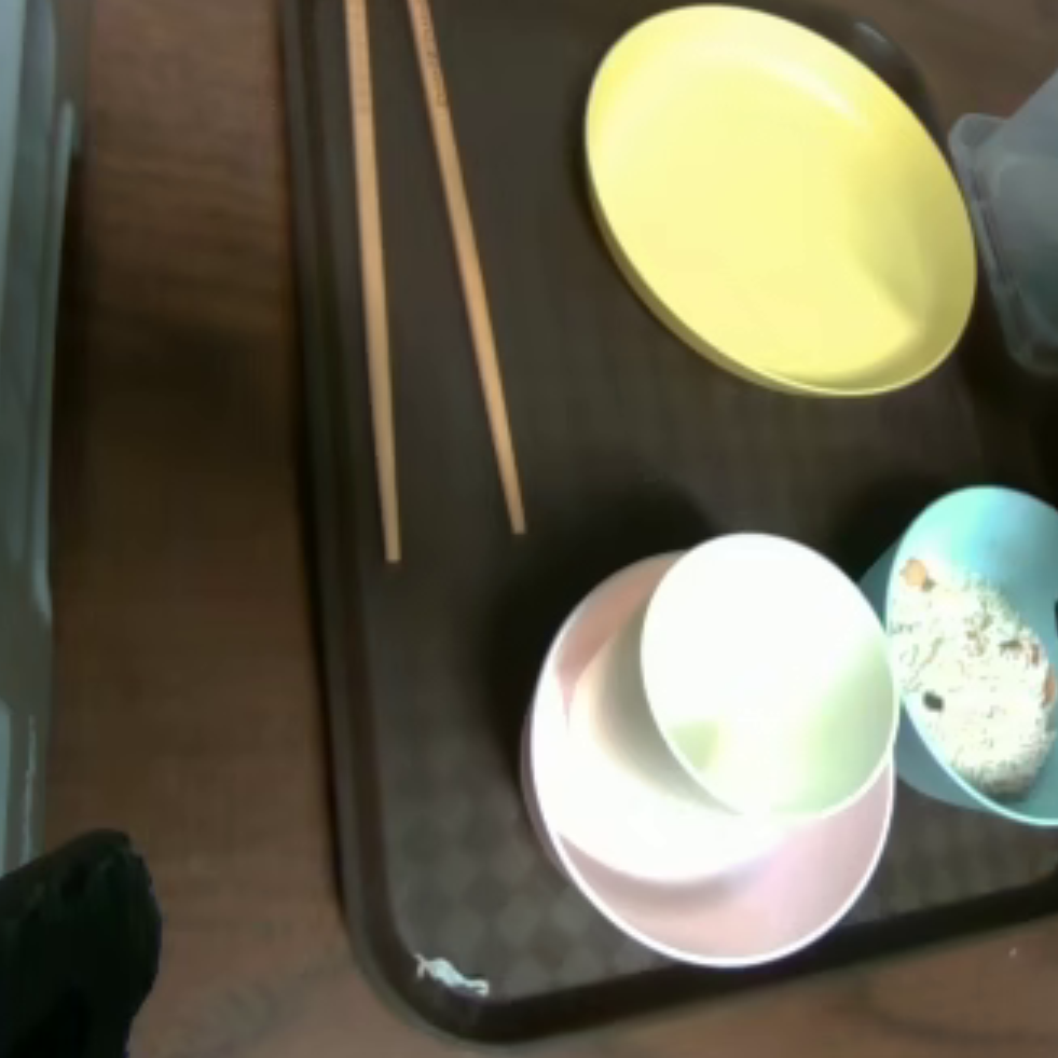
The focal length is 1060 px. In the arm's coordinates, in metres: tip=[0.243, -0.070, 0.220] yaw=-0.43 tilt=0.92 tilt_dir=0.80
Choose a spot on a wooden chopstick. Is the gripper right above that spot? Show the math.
Wooden chopstick: at (480, 321)
Spot straight below the gripper: (282, 931)
Error right in the picture: about 0.039 m
Error up in the picture: about 0.202 m
Picture right, in the arm's axes = (cos(yaw), sin(yaw)) = (cos(-0.43), sin(-0.43)) = (0.909, -0.417)
Picture up, in the arm's axes = (-sin(yaw), cos(yaw)) = (0.417, 0.909)
Move = error right * picture right + error up * picture up = 0.039 * (0.909, -0.417) + 0.202 * (0.417, 0.909) = (0.120, 0.167) m
Goal = tip + move = (0.243, -0.070) + (0.120, 0.167) = (0.363, 0.097) m
Length of the move = sqrt(0.120^2 + 0.167^2) = 0.206 m
Lined up (within 0.02 m)? 0.206 >= 0.02, so no
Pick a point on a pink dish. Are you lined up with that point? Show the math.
Pink dish: at (739, 914)
Spot straight below the gripper: (282, 931)
Error right in the picture: about 0.125 m
Error up in the picture: about 0.007 m
Picture right, in the arm's axes = (cos(yaw), sin(yaw)) = (cos(-0.43), sin(-0.43)) = (0.909, -0.417)
Picture up, in the arm's axes = (-sin(yaw), cos(yaw)) = (0.417, 0.909)
Move = error right * picture right + error up * picture up = 0.125 * (0.909, -0.417) + 0.007 * (0.417, 0.909) = (0.117, -0.046) m
Goal = tip + move = (0.243, -0.070) + (0.117, -0.046) = (0.360, -0.116) m
Length of the move = sqrt(0.117^2 + (-0.046)^2) = 0.126 m
Lined up (within 0.02 m)? 0.126 >= 0.02, so no
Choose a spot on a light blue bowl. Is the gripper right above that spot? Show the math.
Light blue bowl: at (991, 532)
Spot straight below the gripper: (282, 931)
Error right in the picture: about 0.241 m
Error up in the picture: about 0.149 m
Picture right, in the arm's axes = (cos(yaw), sin(yaw)) = (cos(-0.43), sin(-0.43)) = (0.909, -0.417)
Picture up, in the arm's axes = (-sin(yaw), cos(yaw)) = (0.417, 0.909)
Move = error right * picture right + error up * picture up = 0.241 * (0.909, -0.417) + 0.149 * (0.417, 0.909) = (0.281, 0.035) m
Goal = tip + move = (0.243, -0.070) + (0.281, 0.035) = (0.524, -0.035) m
Length of the move = sqrt(0.281^2 + 0.035^2) = 0.283 m
Lined up (within 0.02 m)? 0.283 >= 0.02, so no
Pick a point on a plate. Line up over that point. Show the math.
Plate: at (778, 192)
Spot straight below the gripper: (282, 931)
Error right in the picture: about 0.164 m
Error up in the picture: about 0.299 m
Picture right, in the arm's axes = (cos(yaw), sin(yaw)) = (cos(-0.43), sin(-0.43)) = (0.909, -0.417)
Picture up, in the arm's axes = (-sin(yaw), cos(yaw)) = (0.417, 0.909)
Move = error right * picture right + error up * picture up = 0.164 * (0.909, -0.417) + 0.299 * (0.417, 0.909) = (0.274, 0.203) m
Goal = tip + move = (0.243, -0.070) + (0.274, 0.203) = (0.517, 0.133) m
Length of the move = sqrt(0.274^2 + 0.203^2) = 0.341 m
Lined up already (within 0.02 m)? 0.341 >= 0.02, so no
